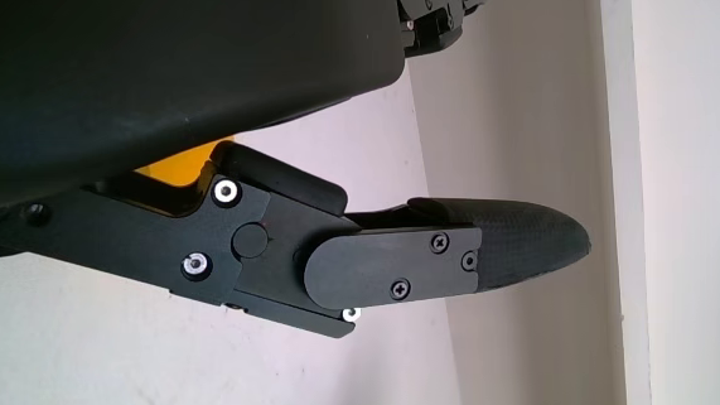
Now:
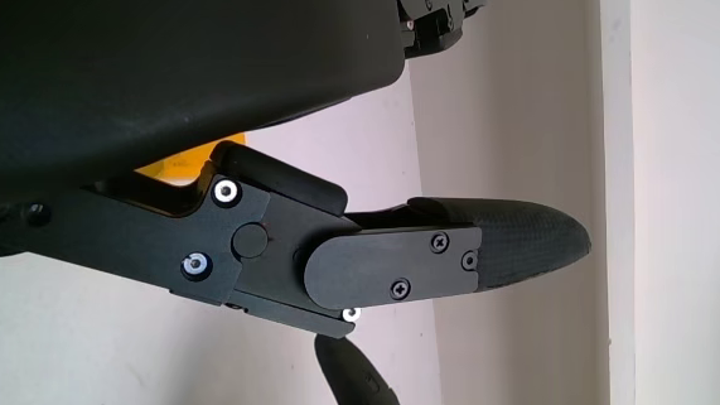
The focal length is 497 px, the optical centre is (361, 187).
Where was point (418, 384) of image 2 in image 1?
[432, 372]
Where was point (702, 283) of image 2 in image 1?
[715, 258]
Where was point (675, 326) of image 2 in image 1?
[688, 302]
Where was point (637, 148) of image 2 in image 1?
[643, 126]
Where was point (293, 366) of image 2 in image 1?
[304, 370]
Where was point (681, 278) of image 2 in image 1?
[692, 254]
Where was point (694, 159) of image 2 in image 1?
[701, 134]
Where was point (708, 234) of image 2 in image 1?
[718, 209]
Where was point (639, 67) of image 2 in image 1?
[642, 43]
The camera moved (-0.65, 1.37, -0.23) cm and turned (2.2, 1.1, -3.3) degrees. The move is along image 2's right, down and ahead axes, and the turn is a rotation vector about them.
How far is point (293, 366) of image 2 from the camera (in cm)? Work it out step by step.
Match in image 1: (304, 370)
Lens distortion: small
With the camera's turn undone = (304, 370) rotated by (-2.2, -1.1, 3.3) degrees = (282, 389)
Disparity in y = 389 - 366 = 23 px
Pixels from centre = 389 - 187 = 202 px
Depth = (focal length * move down - pixels from centre * move ahead) / disparity = (497 * 1.37 - 202 * (-0.23)) / 23 = (680.89 - (-46.46)) / 23 = 727.35 / 23 = 31.6 cm
